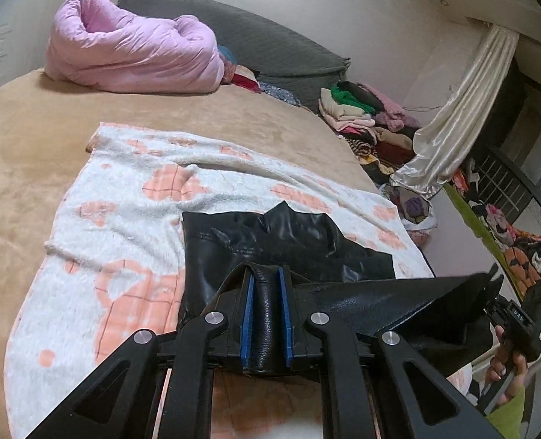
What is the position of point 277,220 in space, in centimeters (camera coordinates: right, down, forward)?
(1.4, 0.1, 44.1)

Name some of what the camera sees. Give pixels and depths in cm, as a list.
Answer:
- blanket [116,250]: 26.2 cm
- pink quilt [131,51]: 53.1 cm
- black garment [251,242]: 34.1 cm

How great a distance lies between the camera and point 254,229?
37.2 centimetres

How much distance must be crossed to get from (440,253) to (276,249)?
1.908 meters

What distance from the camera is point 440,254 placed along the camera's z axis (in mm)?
1569

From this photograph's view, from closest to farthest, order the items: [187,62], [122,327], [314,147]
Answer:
1. [122,327]
2. [187,62]
3. [314,147]

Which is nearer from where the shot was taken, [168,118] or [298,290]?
[298,290]

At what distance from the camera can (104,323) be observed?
193mm

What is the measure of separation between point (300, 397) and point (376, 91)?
2179 millimetres

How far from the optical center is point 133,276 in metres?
0.252

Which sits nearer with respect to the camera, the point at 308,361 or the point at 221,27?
the point at 308,361

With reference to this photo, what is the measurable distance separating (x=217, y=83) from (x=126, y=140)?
807 mm

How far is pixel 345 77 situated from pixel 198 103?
5.619 ft

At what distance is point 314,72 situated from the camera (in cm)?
169.0

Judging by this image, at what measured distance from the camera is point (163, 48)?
1.958ft

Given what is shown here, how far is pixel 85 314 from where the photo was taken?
186 mm

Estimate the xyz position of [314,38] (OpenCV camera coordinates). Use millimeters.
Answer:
(421, -1677, 1627)

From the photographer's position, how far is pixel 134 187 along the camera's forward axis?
0.362 metres
